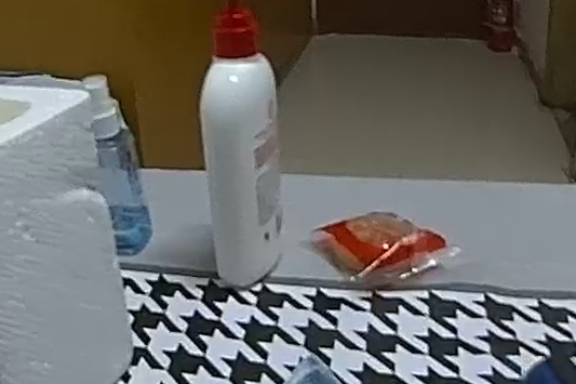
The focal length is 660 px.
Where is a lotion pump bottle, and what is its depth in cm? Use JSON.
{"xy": [239, 147], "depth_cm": 38.9}
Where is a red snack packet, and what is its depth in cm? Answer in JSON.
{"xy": [379, 243], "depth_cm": 42.1}
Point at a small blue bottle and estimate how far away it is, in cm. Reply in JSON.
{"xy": [121, 180], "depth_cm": 46.5}
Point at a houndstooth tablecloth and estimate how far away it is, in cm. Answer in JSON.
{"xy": [461, 342], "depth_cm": 36.0}
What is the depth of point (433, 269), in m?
0.426
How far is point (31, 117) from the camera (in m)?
0.277
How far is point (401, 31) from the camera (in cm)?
382.3
